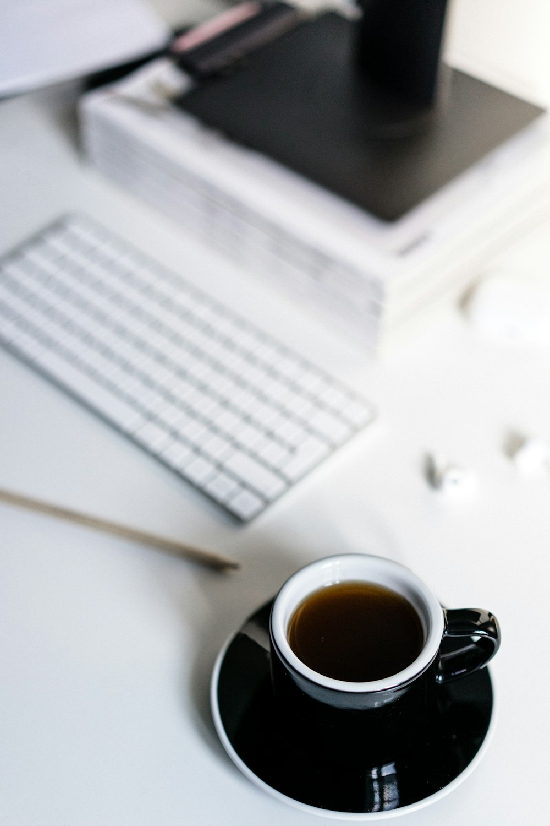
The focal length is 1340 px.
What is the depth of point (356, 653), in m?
0.567
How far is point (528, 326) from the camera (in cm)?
76.1
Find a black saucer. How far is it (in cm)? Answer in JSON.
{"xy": [337, 775], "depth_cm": 56.7}
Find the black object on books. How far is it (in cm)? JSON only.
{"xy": [355, 119], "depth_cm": 80.3}
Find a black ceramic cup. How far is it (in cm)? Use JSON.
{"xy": [378, 700], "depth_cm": 54.3}
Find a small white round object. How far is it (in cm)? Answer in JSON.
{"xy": [449, 477], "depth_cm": 68.1}
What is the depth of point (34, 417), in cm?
73.1
